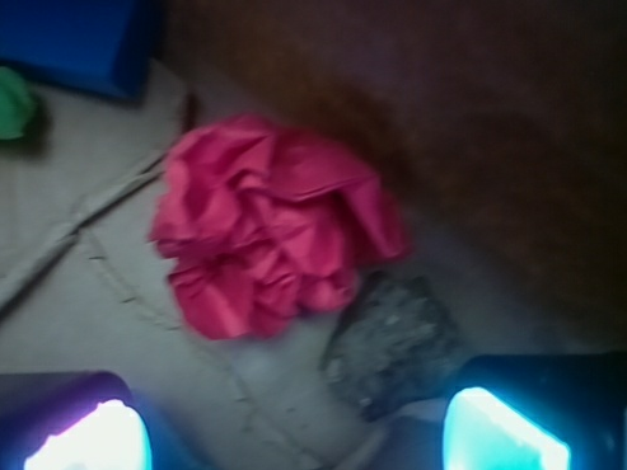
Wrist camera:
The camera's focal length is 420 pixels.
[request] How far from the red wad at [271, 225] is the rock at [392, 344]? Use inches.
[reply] approx. 1.7 inches
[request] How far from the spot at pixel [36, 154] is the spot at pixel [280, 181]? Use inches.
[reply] approx. 3.8 inches
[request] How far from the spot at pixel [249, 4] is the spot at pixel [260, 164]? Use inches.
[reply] approx. 2.3 inches
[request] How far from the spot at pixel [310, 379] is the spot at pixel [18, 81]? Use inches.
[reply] approx. 4.9 inches
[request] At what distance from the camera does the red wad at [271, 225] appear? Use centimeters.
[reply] approx. 8.8 centimeters
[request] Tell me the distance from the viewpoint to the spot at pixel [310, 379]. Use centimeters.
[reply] approx. 12.6 centimeters
